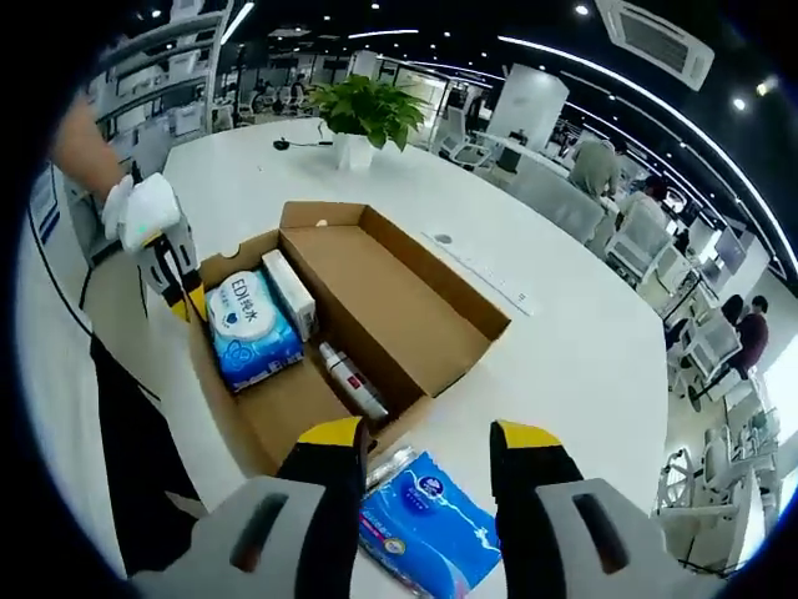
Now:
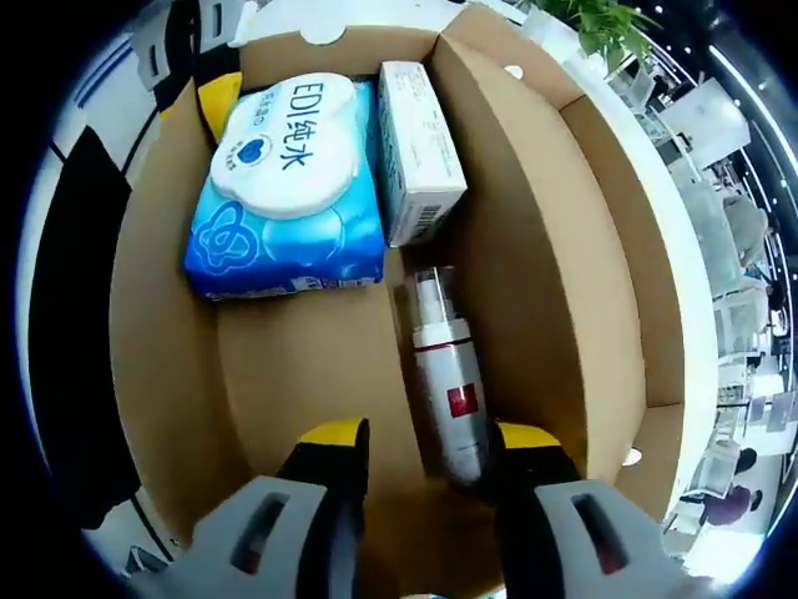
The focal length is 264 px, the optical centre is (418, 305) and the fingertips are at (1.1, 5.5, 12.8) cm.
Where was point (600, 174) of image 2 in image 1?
[387, 243]
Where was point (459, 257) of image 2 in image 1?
[330, 328]
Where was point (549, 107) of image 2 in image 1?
[349, 228]
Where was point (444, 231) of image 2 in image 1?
[320, 323]
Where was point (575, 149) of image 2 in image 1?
[367, 242]
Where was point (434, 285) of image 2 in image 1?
[325, 344]
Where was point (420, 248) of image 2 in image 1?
[314, 337]
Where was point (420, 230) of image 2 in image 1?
[309, 327]
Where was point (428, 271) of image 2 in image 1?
[320, 341]
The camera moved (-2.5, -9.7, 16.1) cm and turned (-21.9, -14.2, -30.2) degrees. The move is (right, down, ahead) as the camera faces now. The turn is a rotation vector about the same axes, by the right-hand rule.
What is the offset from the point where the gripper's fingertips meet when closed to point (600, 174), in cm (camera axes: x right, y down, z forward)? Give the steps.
Same point in image 1: (387, 243)
Lens distortion: too large to triangulate
Depth ≈ 16.8 cm
Right of the camera ≈ 15.9 cm
Down from the camera ≈ -11.5 cm
Offset = (right, down, depth) - fingertips = (15.9, -11.5, 16.8) - (1.1, 5.5, 12.8) = (14.8, -17.0, 4.0) cm
If I closed now, would that point be between the fingertips? no
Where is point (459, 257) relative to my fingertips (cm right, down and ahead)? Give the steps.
Same point in image 1: (330, 328)
Lens distortion: small
With the camera's turn undone = (330, 328) rotated by (21.9, 14.2, 30.2) degrees = (420, 198)
Disparity in y = 198 - 257 = -59 px
Pixels from centre = 198 - 305 = -107 px
Depth = (focal length × move down - pixels from centre × move ahead) / disparity = (264 × (-9.7) - (-107) × 16.1) / (-59) = (-2560.8 - (-1722.7)) / (-59) = -838.1 / (-59) = 14.2 cm
Right of the camera = (x - centre x) × depth / focal length = (459 - 418) × 14.2 / 264 = 2.2 cm
Down from the camera = (y - centre y) × depth / focal length = (257 - 305) × 14.2 / 264 = -2.6 cm
Offset = (right, down, depth) - fingertips = (2.2, -2.6, 14.2) - (1.1, 5.5, 12.8) = (1.1, -8.1, 1.4) cm
If I closed now, would that point be between the fingertips? no
